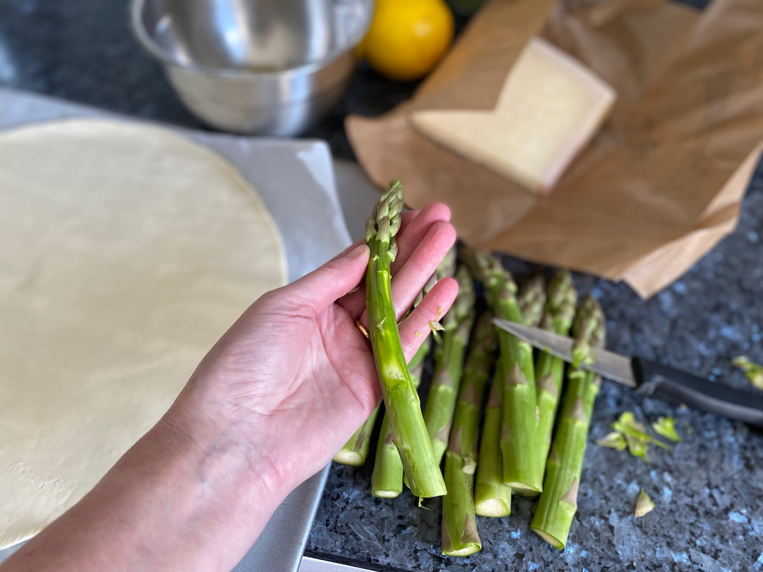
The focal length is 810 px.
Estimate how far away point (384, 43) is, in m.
0.626
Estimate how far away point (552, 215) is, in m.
0.562
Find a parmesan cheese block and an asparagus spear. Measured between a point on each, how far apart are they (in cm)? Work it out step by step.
Parmesan cheese block: at (528, 119), depth ≈ 59.6 cm
Asparagus spear: at (393, 352), depth ≈ 36.6 cm
Gap across the image ≈ 18.4 cm
Depth gap = 59.6 − 36.6 = 23.0 cm
Distance = √(gap across the image² + depth gap²) = √(18.4² + 23.0²) = 29.5 cm
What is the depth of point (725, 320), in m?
0.522
